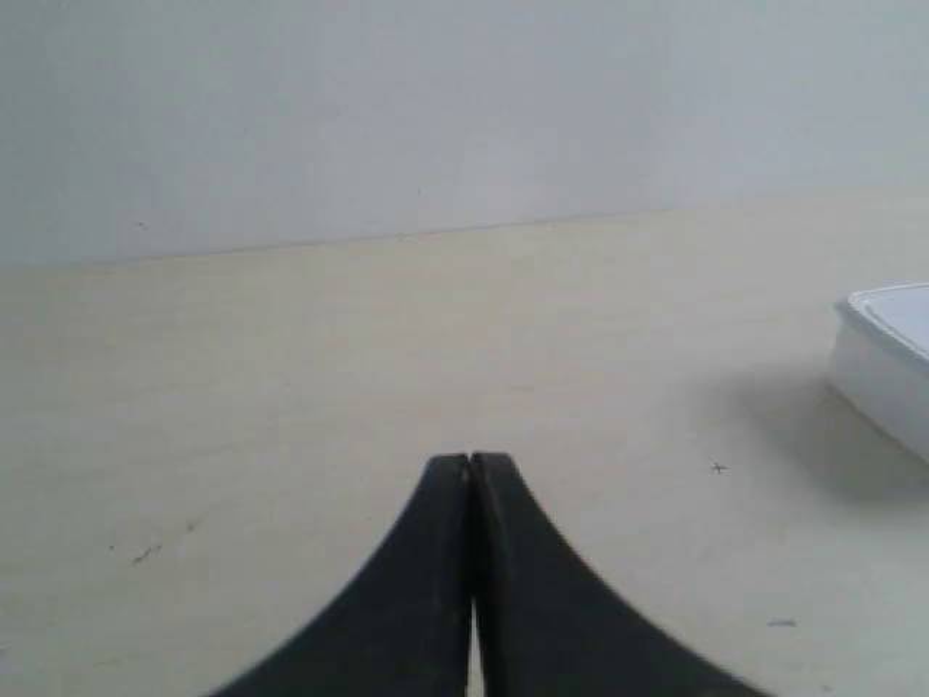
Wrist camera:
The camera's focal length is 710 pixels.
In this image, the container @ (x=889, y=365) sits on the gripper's right.
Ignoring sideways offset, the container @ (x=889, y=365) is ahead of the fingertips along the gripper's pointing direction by thirty-two centimetres.
